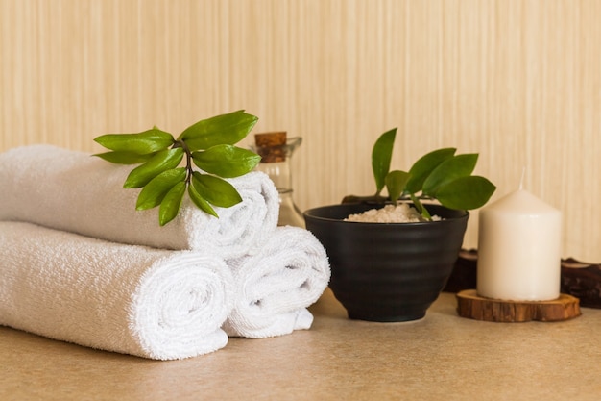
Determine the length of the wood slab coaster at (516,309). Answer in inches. 3.9 inches
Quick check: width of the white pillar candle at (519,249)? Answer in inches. 2.6 inches
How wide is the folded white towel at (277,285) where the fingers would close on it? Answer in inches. 3.7 inches
